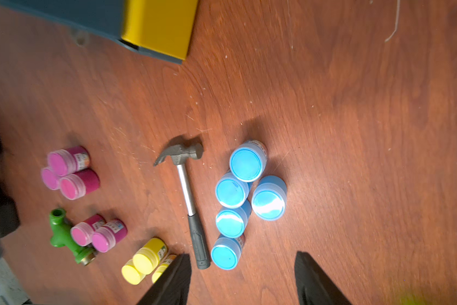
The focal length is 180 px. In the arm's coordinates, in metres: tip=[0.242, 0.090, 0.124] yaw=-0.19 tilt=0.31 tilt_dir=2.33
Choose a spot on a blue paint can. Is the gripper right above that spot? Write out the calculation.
Blue paint can: pixel (270, 195)
Where the gripper would land: (266, 194)
Error right in the picture ≈ 0.003 m
Error up in the picture ≈ 0.000 m
Picture right, in the arm's axes = (cos(yaw), sin(yaw)) = (cos(-0.19), sin(-0.19)) = (0.982, -0.189)
Picture up, in the arm's axes = (-sin(yaw), cos(yaw)) = (0.189, 0.982)
Move = error right × picture right + error up × picture up = 0.003 × (0.982, -0.189) + 0.000 × (0.189, 0.982) = (0.003, -0.001) m
New position = tip + move = (0.242, 0.090) + (0.003, -0.001) = (0.245, 0.089) m
Distance to move = √(0.003² + (-0.001)²) = 0.003 m
Lined up (within 0.02 m)? 0.003 < 0.02, so yes
